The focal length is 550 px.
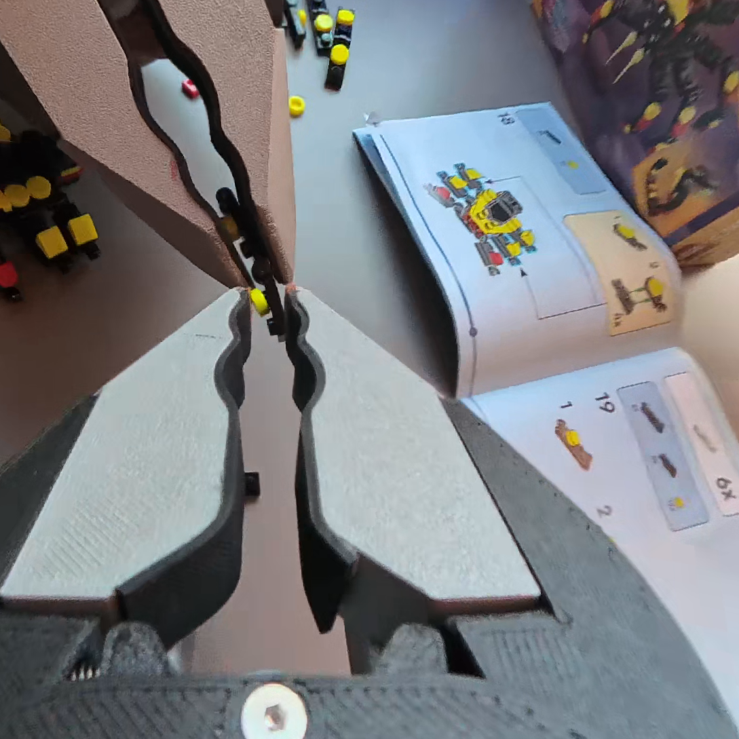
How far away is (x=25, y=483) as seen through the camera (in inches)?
2.80

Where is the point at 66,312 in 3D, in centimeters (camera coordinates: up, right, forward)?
(2.1, -11.1, 18.1)

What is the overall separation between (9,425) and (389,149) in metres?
0.181

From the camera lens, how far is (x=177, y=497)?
74 mm

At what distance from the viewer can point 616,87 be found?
256 millimetres

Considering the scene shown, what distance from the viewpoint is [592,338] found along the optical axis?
0.232 metres

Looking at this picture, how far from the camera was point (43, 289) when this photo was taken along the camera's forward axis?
18.0cm

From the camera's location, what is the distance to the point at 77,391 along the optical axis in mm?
175

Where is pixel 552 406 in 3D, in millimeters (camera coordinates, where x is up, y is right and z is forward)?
(-13, 65, 224)

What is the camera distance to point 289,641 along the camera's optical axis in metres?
0.176

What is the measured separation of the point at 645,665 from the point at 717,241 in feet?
0.742

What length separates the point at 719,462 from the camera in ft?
0.785

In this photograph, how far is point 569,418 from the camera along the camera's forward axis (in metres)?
0.224

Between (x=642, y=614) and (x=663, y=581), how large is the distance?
0.170m

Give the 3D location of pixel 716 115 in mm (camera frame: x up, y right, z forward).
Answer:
(92, 120, 219)
